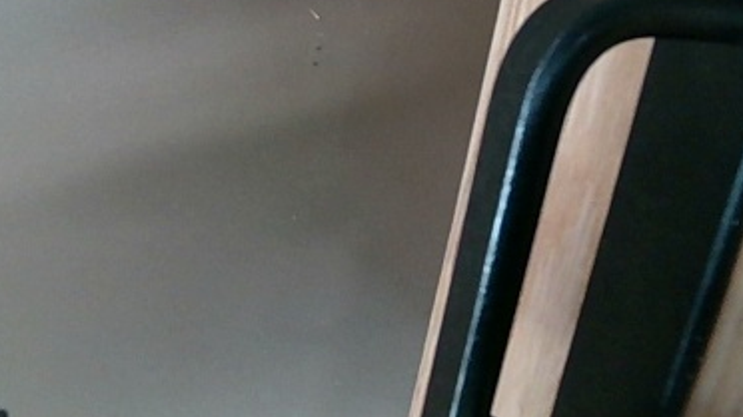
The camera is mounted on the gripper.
The side of the gripper that the thin black bar handle at column 500, row 248 is on is the right.
In the wrist camera image, the vertical offset of the thin black bar handle at column 500, row 248 from the gripper's pointing line is 0.045 metres up.
